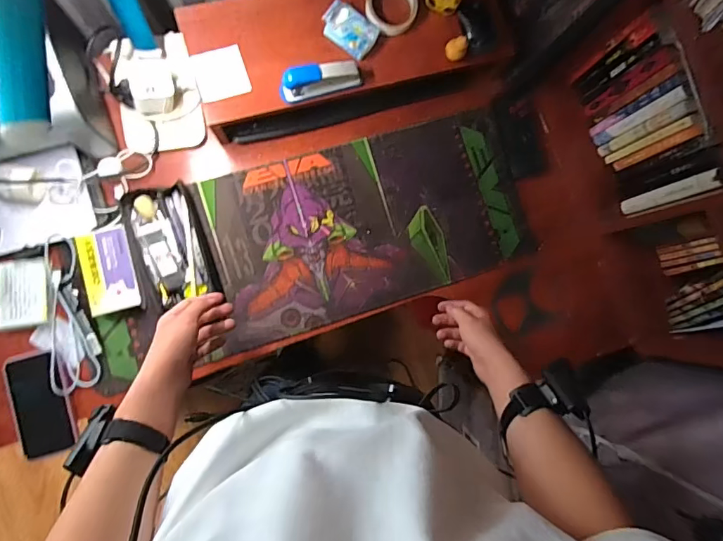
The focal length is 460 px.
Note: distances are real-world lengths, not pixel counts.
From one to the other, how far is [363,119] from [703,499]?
75.5 cm

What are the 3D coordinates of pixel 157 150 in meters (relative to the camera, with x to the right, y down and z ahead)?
(-0.342, -0.202, 0.766)

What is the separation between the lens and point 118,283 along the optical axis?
72.9 cm

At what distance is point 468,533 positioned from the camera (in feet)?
1.142

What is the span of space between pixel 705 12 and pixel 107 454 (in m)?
0.831

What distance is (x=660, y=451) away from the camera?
676 mm

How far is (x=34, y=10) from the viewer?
37.7cm

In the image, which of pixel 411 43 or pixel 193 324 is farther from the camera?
pixel 411 43

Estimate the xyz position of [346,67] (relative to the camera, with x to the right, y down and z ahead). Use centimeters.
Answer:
(-2.3, -31.3, 69.0)

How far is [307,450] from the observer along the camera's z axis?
432 mm

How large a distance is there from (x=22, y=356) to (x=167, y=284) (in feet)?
0.789

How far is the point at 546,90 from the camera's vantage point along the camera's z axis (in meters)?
0.831

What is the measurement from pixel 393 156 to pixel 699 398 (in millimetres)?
627

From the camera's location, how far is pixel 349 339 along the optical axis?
1.501 metres

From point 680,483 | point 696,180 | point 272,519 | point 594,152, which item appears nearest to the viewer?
point 272,519

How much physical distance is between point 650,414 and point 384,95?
707mm

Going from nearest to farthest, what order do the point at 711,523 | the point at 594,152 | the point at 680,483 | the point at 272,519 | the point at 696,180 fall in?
the point at 272,519 < the point at 711,523 < the point at 680,483 < the point at 696,180 < the point at 594,152

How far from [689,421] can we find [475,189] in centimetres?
49.3

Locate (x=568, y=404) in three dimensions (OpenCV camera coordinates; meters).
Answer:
(0.246, 0.158, 0.542)

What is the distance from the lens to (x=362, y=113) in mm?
830

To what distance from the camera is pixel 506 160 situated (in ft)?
2.764

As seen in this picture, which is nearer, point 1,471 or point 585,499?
point 585,499

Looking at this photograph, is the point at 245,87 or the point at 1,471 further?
the point at 1,471
